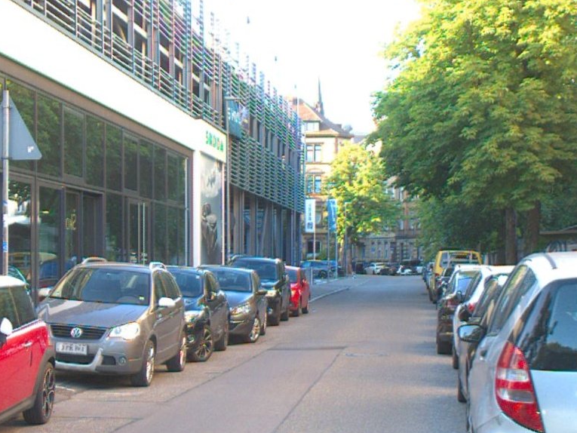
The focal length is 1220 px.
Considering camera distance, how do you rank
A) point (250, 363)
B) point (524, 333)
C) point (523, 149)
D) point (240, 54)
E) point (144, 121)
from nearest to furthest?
1. point (524, 333)
2. point (250, 363)
3. point (144, 121)
4. point (523, 149)
5. point (240, 54)

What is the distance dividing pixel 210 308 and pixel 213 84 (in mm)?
23402

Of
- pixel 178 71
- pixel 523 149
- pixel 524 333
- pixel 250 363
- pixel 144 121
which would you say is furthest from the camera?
pixel 523 149

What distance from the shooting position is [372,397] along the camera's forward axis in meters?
14.0

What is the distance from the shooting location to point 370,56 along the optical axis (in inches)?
2004

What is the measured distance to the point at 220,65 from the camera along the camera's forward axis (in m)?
44.9

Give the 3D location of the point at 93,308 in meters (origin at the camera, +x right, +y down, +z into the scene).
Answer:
(-2.52, 1.13, 15.53)

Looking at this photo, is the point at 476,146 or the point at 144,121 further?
the point at 476,146

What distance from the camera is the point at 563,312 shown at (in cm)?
649

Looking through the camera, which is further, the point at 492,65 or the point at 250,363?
the point at 492,65

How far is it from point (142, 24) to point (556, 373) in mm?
27880

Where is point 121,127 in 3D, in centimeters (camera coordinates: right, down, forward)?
(-406, -206, 2943)

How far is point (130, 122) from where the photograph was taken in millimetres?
30405

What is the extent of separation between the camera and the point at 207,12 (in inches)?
1687

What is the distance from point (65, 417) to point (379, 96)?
3780 cm

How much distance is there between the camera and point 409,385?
51.4ft

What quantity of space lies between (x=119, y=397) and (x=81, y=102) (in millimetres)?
12669

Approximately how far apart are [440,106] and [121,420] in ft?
108

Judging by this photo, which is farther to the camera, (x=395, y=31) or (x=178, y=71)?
(x=395, y=31)

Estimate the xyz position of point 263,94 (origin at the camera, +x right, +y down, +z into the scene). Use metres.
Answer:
(-1.20, -5.41, 57.31)

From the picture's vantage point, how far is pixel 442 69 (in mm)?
44271

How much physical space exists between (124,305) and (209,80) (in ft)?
93.8

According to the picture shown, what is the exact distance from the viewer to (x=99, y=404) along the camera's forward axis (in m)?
13.5
